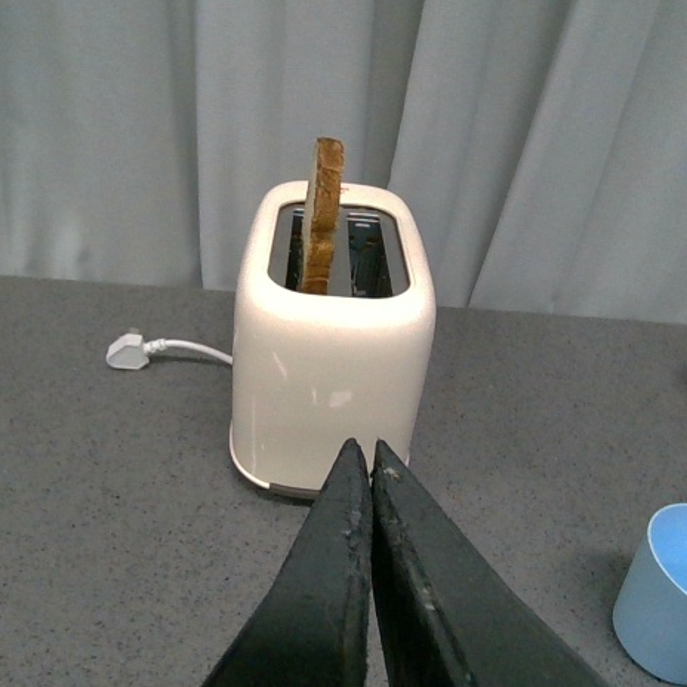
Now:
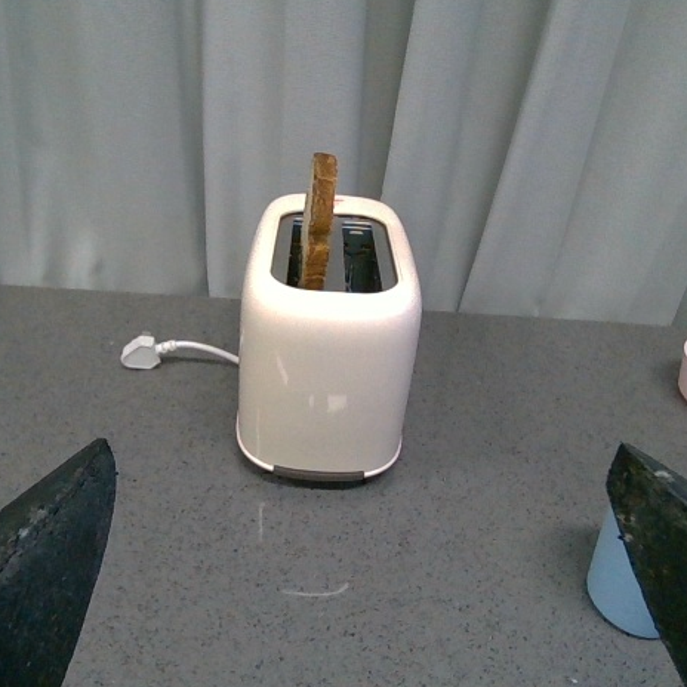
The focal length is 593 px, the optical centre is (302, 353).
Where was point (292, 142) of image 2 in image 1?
[293, 124]
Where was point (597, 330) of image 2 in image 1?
[615, 329]
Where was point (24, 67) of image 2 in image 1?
[0, 38]
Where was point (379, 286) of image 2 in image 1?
[389, 287]
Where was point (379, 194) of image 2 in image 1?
[386, 181]
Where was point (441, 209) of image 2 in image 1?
[453, 198]
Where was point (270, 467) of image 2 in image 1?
[265, 484]
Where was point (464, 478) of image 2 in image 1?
[476, 496]
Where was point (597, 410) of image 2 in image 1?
[618, 419]
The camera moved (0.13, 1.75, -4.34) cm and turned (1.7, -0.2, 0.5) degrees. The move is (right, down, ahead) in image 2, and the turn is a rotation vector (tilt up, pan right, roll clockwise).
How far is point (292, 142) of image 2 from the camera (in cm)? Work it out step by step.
Same point in image 1: (293, 124)
Lens distortion: small
Corrected for the turn = (293, 124) rotated by (-1.7, 0.2, -0.5) degrees = (293, 144)
Disparity in y = 144 - 142 = 2 px, too small to triangulate
Estimated depth ~ 63.2 cm
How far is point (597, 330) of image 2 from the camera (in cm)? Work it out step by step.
Same point in image 1: (615, 329)
Lens distortion: small
Corrected for the turn = (615, 329) rotated by (-1.7, 0.2, -0.5) degrees = (617, 344)
Disparity in x = 617 - 597 = 20 px
Pixels from centre = 617 - 302 = 315 px
Depth = (focal length * move right - pixels from centre * move ahead) / disparity = (593 * 0.13 - 315 * (-4.34)) / 20 = (77.09 - (-1367.1)) / 20 = 1444.19 / 20 = 72.2 cm
